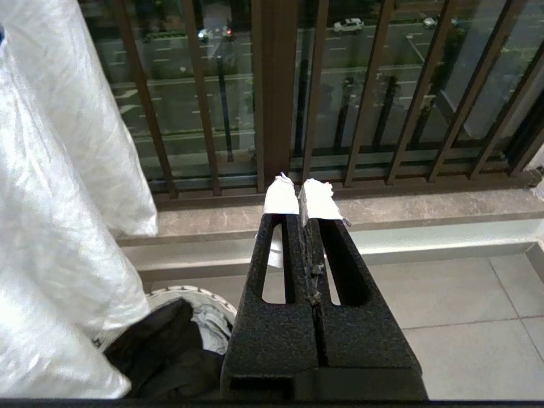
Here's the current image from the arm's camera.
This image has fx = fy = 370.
Comparing how far the point at (440, 86) and the point at (450, 305) are from the camera, the nearer is the point at (440, 86).
The distance from the point at (256, 194) to the point at (440, 86) is 57.7 cm.
The distance between the lens and the point at (443, 35) is 83.1 cm.
